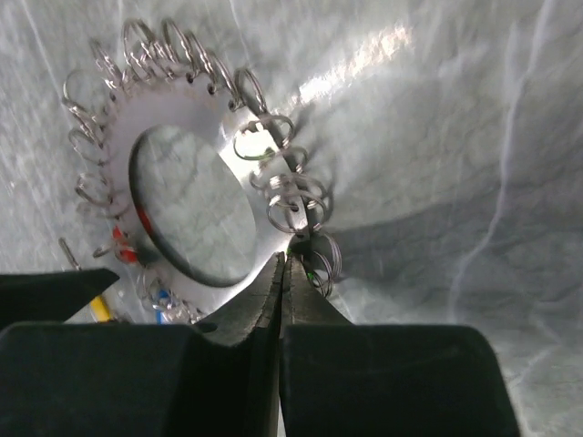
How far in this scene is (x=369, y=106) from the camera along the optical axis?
0.366ft

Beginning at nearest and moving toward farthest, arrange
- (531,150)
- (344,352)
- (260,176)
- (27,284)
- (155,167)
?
(344,352) → (531,150) → (260,176) → (155,167) → (27,284)

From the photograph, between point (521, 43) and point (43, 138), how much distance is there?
0.275m

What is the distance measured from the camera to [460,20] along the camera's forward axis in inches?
3.54

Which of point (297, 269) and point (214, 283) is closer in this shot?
point (297, 269)

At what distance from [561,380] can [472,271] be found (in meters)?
0.045

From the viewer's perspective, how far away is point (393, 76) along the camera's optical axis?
10.4 centimetres

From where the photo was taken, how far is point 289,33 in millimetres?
116

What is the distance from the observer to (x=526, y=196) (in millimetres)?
98

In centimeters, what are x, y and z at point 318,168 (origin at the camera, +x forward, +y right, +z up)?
(13.1, 0.7, 1.7)

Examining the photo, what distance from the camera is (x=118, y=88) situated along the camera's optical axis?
0.568 ft

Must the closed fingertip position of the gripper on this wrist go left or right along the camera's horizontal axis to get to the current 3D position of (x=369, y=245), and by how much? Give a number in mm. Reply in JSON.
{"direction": "right", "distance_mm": 32}

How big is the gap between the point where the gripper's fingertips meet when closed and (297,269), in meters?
0.027

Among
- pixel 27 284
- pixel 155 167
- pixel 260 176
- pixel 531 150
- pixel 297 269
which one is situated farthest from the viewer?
pixel 27 284

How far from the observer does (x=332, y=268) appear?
0.483ft

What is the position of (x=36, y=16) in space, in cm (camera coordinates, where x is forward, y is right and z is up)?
(18.7, -13.7, 10.5)

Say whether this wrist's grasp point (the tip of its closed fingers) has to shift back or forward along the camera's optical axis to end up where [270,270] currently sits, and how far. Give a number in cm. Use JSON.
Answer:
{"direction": "back", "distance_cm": 3.0}

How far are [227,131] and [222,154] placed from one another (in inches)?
0.45

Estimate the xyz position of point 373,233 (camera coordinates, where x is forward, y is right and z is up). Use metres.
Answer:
(0.130, 0.027, -0.006)

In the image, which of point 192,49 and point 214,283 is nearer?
point 192,49

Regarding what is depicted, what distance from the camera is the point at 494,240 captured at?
108 millimetres

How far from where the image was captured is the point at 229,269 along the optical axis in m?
0.187

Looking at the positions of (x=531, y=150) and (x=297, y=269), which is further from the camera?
(x=297, y=269)

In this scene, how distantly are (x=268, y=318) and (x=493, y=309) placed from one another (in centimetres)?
8.0

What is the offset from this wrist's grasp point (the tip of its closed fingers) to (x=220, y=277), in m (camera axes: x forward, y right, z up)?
(0.045, -0.037, -0.014)

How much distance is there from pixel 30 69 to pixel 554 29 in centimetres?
25.9
